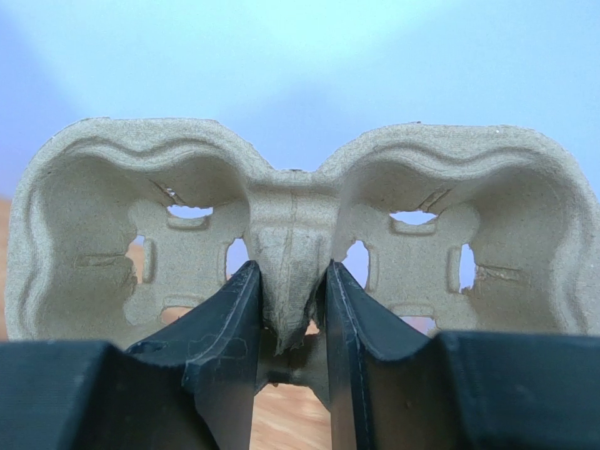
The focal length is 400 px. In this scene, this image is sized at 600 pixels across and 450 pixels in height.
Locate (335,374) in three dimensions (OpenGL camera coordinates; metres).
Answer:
(0.008, -0.035, -0.094)

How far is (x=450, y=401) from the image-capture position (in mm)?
35

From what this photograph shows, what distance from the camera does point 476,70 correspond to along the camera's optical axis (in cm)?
42.1

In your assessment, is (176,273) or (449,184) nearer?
(449,184)

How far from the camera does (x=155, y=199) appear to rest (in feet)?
0.583

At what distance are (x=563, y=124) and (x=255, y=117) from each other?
351mm

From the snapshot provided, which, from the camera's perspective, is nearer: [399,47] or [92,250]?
[92,250]

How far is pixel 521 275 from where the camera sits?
0.155 metres

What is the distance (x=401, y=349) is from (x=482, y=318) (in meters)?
0.115

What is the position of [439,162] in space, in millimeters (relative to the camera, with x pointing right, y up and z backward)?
(47, 21, -137)

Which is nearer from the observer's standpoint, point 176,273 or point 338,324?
point 338,324

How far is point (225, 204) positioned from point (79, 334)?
81 mm

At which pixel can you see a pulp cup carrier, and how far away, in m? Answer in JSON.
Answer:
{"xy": [300, 207], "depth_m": 0.132}

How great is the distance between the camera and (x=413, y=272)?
0.180 metres

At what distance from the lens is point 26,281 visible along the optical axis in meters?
0.146

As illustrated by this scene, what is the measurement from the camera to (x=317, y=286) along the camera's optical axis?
0.134 m

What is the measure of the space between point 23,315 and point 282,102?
0.404 metres

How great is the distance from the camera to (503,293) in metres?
0.162
